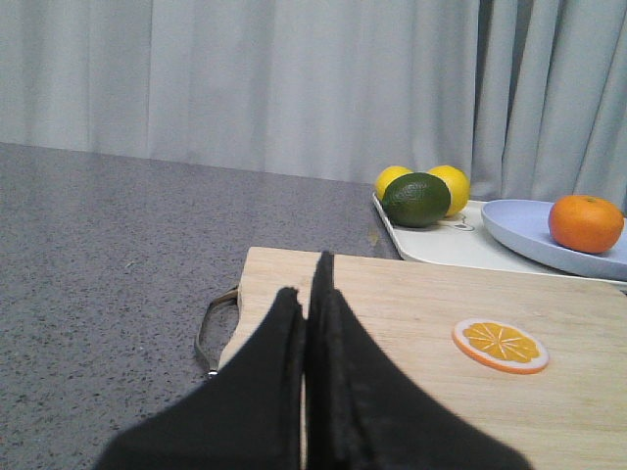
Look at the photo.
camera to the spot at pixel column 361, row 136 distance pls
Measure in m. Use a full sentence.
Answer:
From the lens, the spot at pixel column 361, row 136 is about 0.766m away.
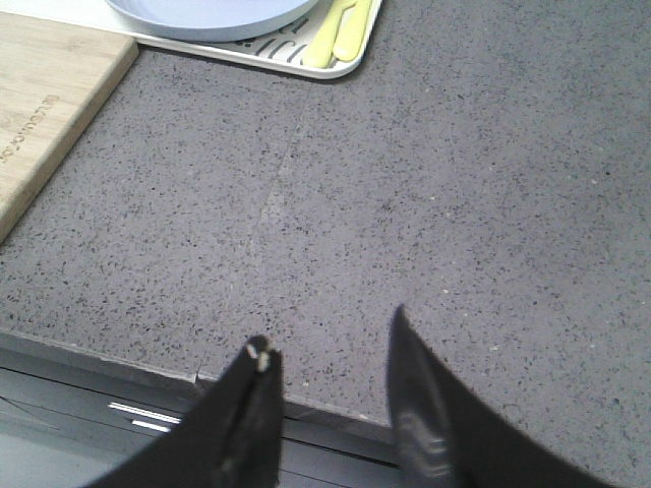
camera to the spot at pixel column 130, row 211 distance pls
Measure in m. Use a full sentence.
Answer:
From the lens, the spot at pixel column 130, row 211 is about 0.347m away.
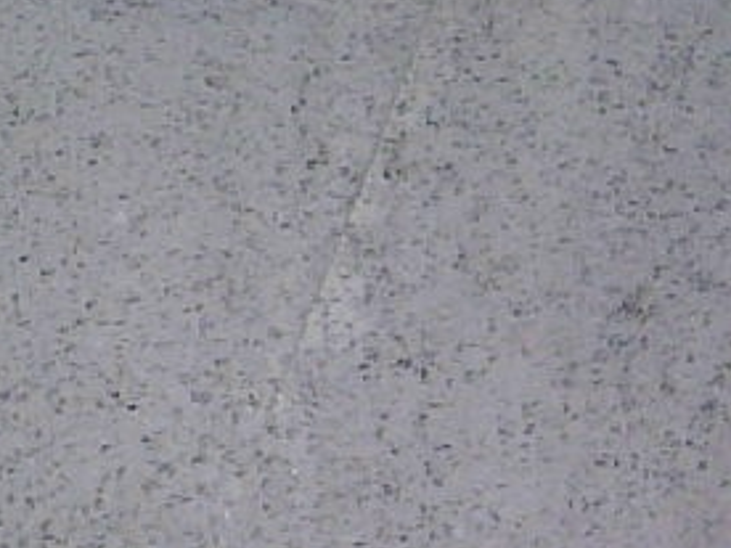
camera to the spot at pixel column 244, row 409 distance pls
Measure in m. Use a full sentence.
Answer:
From the lens, the spot at pixel column 244, row 409 is about 0.333m away.
